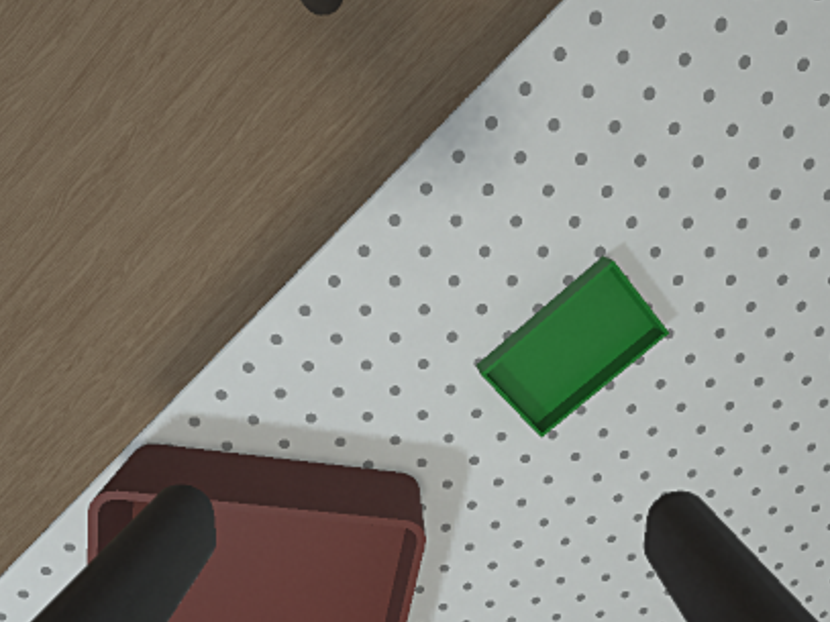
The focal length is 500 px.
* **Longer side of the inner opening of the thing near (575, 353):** 13 centimetres
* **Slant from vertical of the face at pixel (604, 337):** 90°
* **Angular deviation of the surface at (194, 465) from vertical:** 0°
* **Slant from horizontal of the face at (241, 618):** 0°
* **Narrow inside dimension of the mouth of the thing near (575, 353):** 8 centimetres
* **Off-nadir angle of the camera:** 16°
